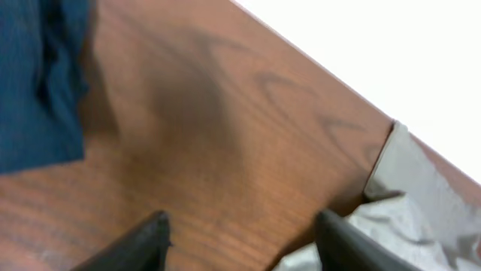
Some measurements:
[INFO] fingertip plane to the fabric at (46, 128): 0.039 meters.
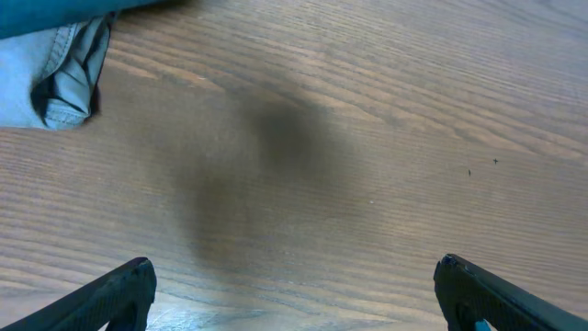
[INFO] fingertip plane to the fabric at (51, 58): 0.154 meters.
